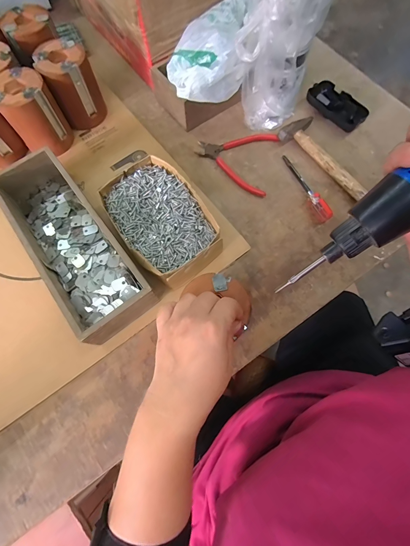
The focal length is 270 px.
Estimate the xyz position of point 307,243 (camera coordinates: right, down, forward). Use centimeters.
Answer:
(15.9, -4.6, 42.1)

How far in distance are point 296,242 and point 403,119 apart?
0.31 m

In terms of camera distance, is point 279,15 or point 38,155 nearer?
point 279,15

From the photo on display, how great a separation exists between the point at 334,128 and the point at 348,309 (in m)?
0.32

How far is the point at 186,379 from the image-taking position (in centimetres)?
20.5

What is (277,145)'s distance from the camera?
1.564ft

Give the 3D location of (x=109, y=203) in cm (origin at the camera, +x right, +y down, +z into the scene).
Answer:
(-13.6, -9.9, 38.7)

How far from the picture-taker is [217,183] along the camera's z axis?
46.1cm

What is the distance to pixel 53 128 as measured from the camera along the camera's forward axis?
0.43 meters

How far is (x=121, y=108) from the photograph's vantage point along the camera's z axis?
0.50 metres

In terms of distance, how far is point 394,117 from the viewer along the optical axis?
19.04 inches

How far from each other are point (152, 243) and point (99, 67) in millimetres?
439

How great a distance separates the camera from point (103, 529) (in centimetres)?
19.4

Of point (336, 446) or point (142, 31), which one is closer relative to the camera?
point (336, 446)

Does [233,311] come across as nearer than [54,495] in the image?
Yes

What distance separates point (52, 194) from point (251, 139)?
0.34 m

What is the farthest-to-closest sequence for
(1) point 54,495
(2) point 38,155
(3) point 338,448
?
(2) point 38,155, (1) point 54,495, (3) point 338,448

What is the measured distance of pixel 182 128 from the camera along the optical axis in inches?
19.50

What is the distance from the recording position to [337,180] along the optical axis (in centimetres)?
44.2

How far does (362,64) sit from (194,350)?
2.12 metres

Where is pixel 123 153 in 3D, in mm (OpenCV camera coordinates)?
(-142, -208, 471)

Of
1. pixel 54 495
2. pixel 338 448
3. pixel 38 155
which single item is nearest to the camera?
pixel 338 448

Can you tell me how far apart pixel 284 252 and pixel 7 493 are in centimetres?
47.6
